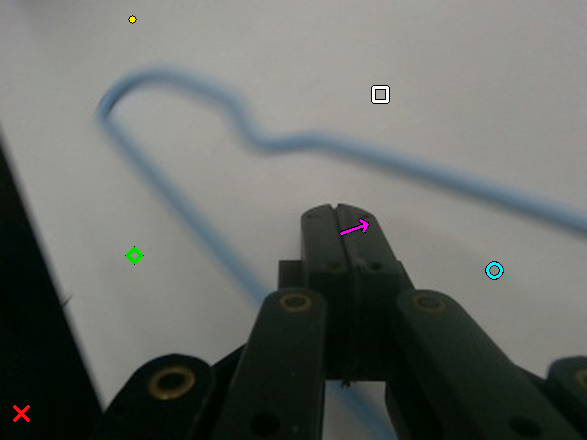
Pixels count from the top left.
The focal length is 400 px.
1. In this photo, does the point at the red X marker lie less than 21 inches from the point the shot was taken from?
Yes.
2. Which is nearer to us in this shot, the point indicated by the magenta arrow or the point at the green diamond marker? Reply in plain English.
The point indicated by the magenta arrow is nearer.
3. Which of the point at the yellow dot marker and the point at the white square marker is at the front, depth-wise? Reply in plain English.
The point at the white square marker is nearer.
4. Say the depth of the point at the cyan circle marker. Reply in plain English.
4.4 inches or so.
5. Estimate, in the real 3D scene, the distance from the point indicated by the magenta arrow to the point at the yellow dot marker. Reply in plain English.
It comes to 5.6 inches.
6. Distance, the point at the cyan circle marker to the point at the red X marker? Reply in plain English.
roughly 9.9 inches
